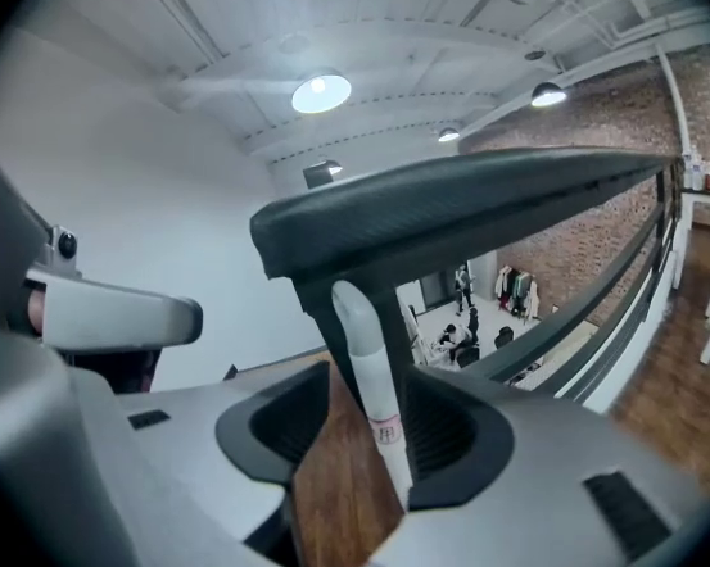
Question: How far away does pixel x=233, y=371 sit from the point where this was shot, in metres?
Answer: Measured from the camera, pixel x=233, y=371 is 1.627 m away.

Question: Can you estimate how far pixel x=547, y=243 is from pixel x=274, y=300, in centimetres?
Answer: Between pixel x=274, y=300 and pixel x=547, y=243, the distance is 573.7 cm.

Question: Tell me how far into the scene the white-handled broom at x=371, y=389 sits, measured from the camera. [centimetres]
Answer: The estimated depth of the white-handled broom at x=371, y=389 from the camera is 12.0 cm.

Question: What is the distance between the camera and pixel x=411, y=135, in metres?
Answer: From the viewpoint of this photo, pixel x=411, y=135 is 4.286 m away.

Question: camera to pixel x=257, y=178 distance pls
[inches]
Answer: Relative to the camera, pixel x=257, y=178 sits at a depth of 132.3 in.

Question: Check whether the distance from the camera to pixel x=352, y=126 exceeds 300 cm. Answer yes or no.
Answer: Yes

